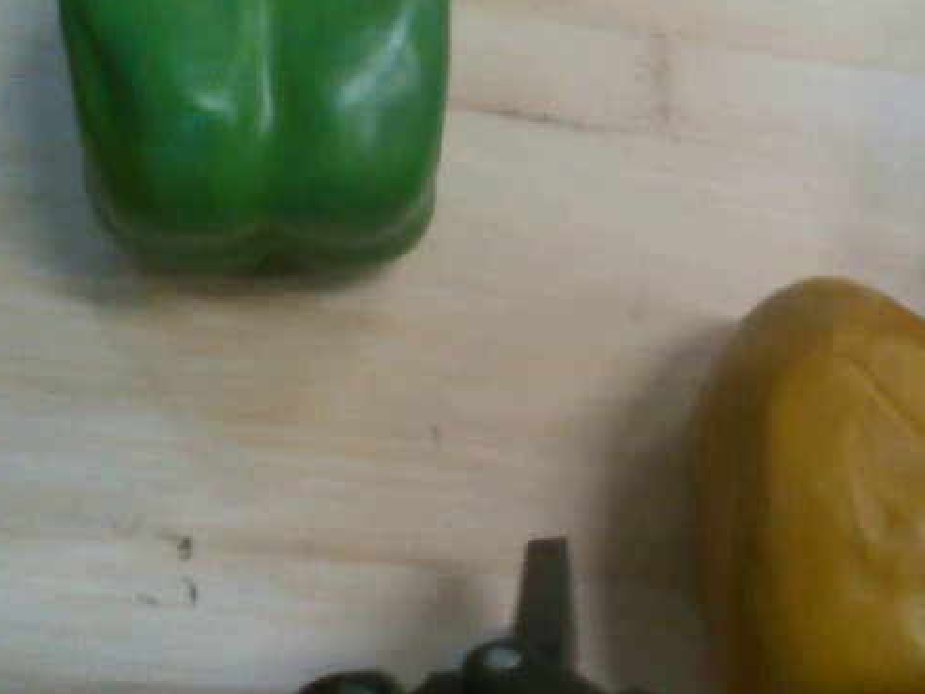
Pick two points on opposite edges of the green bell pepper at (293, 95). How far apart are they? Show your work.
Actual size ≈ 5.8 cm
Edge pixels: (73, 95), (445, 95)
Size in the image = 445 - 73 = 372 px
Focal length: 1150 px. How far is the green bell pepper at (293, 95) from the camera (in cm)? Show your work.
Depth = focal length * actual size / size in the image = 1150 * 5.8 / 372 = 17.9 cm
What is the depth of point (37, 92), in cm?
22.8
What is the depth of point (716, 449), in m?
0.202
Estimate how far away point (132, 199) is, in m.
0.184
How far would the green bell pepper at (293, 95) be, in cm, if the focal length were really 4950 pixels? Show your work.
Depth = focal length * actual size / size in the image = 4950 * 5.8 / 372 = 77.2 cm
